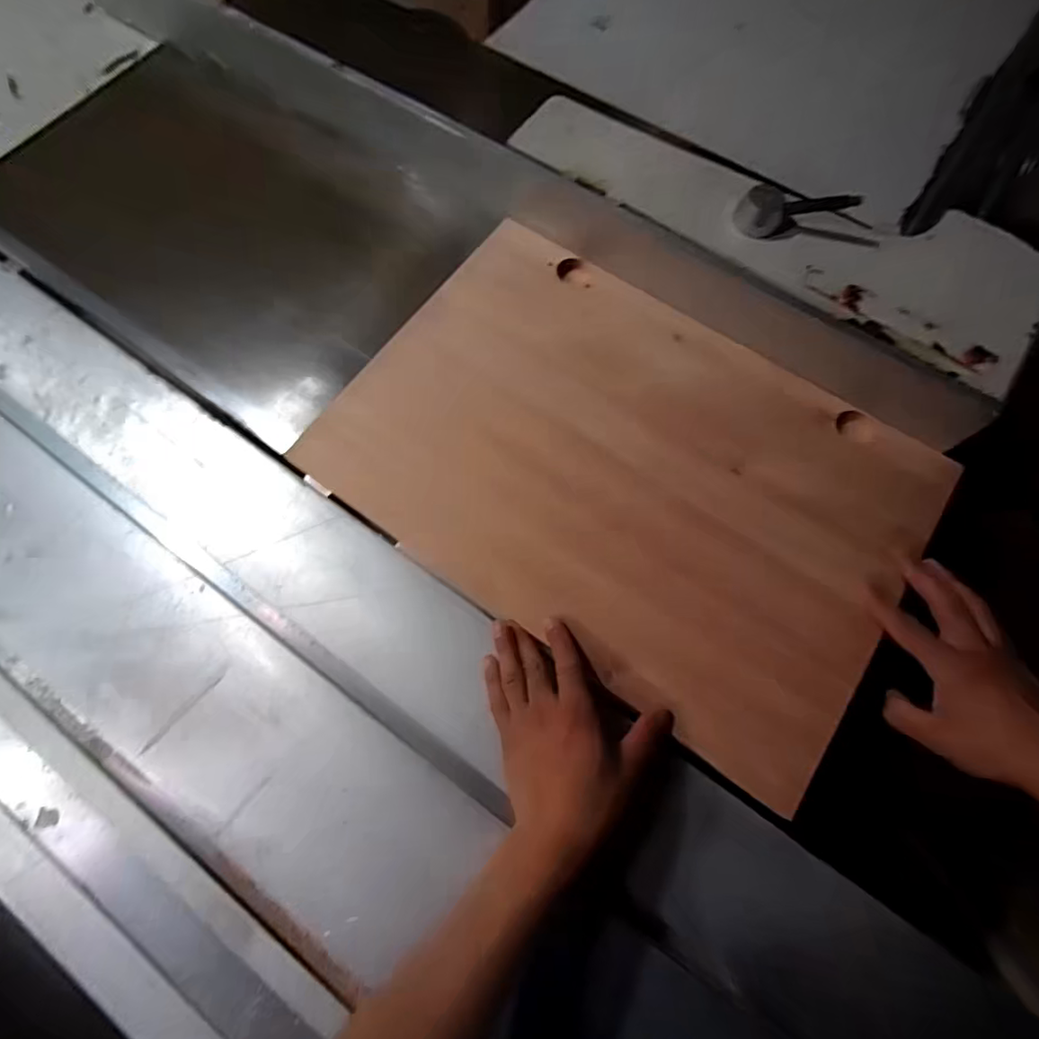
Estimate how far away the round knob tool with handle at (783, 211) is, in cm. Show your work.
Edge pixels: (745, 191), (858, 206)
Physical size ≈ 11.3 cm
Size in the image = √((858 − 745)² + (206 − 191)²) = 114 px
Focal length ≈ 550 px
Distance from the camera = focal length × physical size ÷ size in the image = 550 × 11.3 ÷ 114 = 54.5 cm
